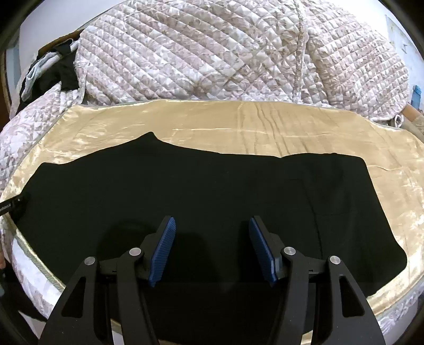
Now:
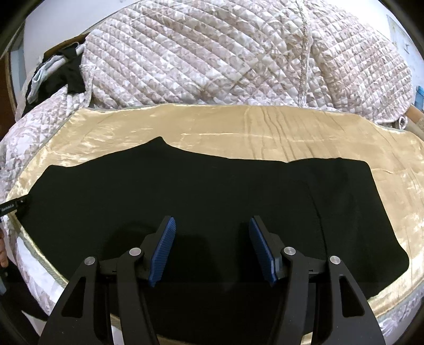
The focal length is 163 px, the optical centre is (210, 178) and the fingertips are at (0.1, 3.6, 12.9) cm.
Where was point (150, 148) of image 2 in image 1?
[142, 144]
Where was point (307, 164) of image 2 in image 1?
[301, 159]
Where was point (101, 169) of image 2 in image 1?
[94, 166]
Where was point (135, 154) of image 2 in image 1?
[127, 150]
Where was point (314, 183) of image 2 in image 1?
[308, 179]
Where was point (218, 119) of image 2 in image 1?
[211, 115]
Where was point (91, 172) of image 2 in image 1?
[84, 169]
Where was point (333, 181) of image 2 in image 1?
[329, 177]
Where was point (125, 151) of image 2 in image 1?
[116, 147]
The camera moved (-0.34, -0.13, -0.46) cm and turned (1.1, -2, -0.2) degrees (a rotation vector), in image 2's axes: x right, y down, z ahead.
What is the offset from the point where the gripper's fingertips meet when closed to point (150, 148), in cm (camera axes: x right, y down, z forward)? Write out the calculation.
In image 1: (142, 144)
Lens distortion: small
Corrected for the turn = (142, 144) rotated by (-1.1, 2, 0.2) degrees = (149, 147)
Disparity in x = 149 - 150 = -1 px, too small to triangulate
Depth ≈ 23.0 cm
Right of the camera ≈ -9.0 cm
Down from the camera ≈ -4.4 cm
From the fingertips = (right, down, depth) - fingertips = (-9.0, -4.4, 23.0) - (0.1, 3.6, 12.9) = (-9.1, -8.0, 10.1) cm
Between the fingers? no
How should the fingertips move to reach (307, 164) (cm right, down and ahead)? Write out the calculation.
In image 1: (301, 159)
Lens distortion: too large to triangulate
Depth ≈ 17.5 cm
Right of the camera ≈ 11.8 cm
Down from the camera ≈ -1.7 cm
From the fingertips = (right, down, depth) - fingertips = (11.8, -1.7, 17.5) - (0.1, 3.6, 12.9) = (11.7, -5.3, 4.6) cm
Between the fingers? no
